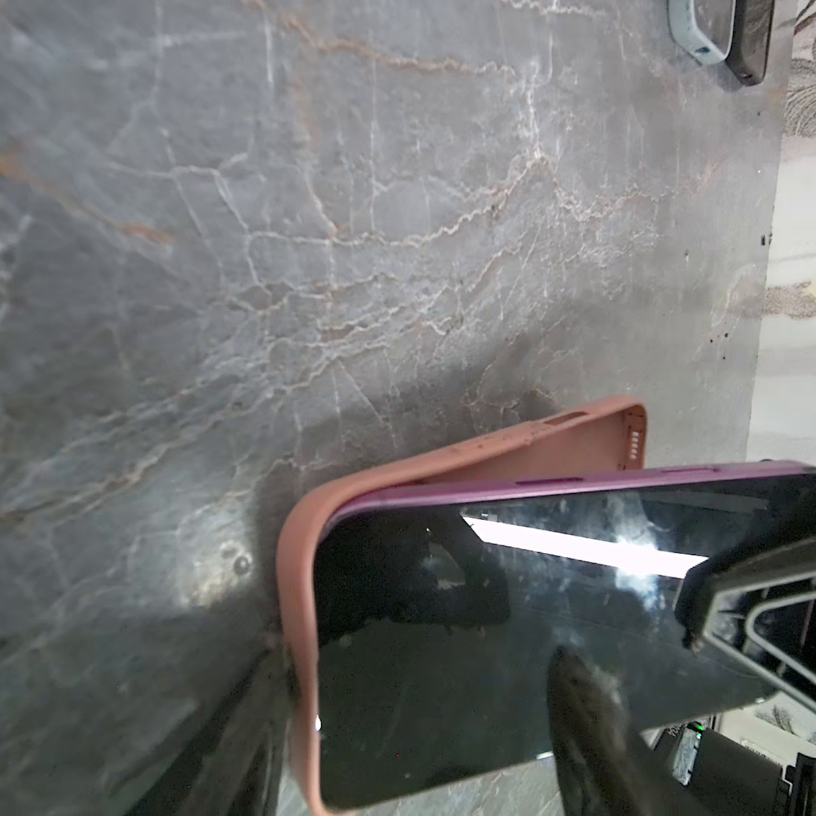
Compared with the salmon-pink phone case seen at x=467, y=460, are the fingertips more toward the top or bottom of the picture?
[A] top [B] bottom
B
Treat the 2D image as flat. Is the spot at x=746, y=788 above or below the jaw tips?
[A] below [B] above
A
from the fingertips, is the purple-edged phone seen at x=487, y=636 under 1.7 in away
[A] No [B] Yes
B
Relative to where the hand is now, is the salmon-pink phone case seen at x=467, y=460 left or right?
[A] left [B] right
B
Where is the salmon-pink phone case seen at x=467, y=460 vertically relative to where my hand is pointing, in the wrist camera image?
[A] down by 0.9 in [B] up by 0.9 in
B
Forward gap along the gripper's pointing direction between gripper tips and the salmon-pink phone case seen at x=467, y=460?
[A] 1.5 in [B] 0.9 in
A
